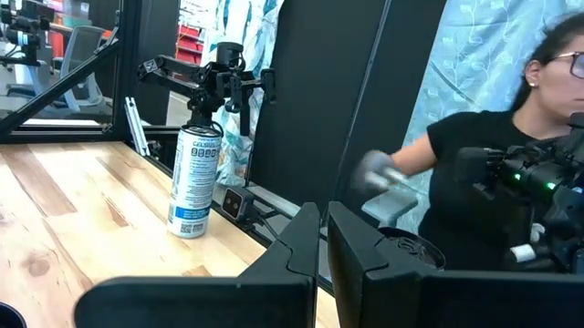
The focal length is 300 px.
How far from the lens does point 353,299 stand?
0.228 ft

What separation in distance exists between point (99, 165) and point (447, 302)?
2.228ft

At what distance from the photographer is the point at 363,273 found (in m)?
0.061

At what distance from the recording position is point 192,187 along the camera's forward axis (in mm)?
407

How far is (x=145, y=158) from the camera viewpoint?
666 millimetres

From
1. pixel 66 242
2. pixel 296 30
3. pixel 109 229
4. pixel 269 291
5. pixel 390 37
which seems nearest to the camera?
pixel 269 291

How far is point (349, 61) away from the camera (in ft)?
4.169

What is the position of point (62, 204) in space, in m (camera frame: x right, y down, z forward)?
(-0.342, 0.056, 0.432)

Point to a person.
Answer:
(474, 135)

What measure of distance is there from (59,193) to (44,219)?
78 mm

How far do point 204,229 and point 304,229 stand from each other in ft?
1.306

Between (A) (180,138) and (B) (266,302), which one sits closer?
(B) (266,302)

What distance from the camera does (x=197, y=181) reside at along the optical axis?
1.334ft

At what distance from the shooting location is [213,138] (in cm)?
40.3

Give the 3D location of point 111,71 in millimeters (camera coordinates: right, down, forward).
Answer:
(-412, -215, 660)

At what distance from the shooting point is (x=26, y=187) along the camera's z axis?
1.482ft

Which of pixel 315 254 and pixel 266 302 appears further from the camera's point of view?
pixel 315 254

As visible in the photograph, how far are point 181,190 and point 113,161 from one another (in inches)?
11.78
